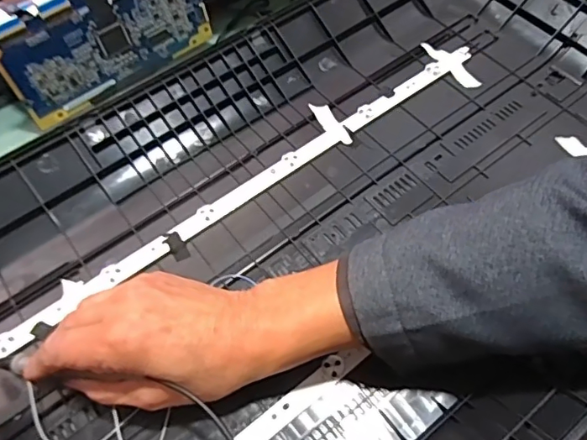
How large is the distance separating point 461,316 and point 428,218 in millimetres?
65

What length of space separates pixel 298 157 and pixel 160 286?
0.592 ft

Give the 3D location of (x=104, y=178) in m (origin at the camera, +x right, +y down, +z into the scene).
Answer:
(-0.158, -0.035, 0.444)

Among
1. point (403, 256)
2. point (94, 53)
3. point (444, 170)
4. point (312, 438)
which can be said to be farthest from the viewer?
point (94, 53)

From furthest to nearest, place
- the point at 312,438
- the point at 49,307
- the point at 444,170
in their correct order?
1. the point at 444,170
2. the point at 49,307
3. the point at 312,438

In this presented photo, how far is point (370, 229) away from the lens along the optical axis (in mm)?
414

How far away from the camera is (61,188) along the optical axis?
0.43m

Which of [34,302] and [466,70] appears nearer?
[34,302]

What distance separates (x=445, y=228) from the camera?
30.4 centimetres

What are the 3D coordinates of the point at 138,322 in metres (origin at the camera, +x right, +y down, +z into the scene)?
(-0.087, 0.058, 0.297)

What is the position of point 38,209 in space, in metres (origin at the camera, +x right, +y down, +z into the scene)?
(-0.206, -0.008, 0.429)

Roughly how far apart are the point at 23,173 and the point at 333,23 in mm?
313

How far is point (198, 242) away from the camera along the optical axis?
16.50 inches

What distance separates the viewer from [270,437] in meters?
0.34

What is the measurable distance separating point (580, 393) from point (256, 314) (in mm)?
210

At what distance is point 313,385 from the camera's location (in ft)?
1.16

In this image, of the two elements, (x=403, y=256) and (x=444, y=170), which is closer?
(x=403, y=256)

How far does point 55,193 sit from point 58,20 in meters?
0.15

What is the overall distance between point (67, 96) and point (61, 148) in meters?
0.08

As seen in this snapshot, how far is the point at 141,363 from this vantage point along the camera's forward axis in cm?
29.4

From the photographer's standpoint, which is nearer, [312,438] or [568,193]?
[568,193]

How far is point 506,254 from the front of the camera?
27.3cm

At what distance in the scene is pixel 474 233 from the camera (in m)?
0.29
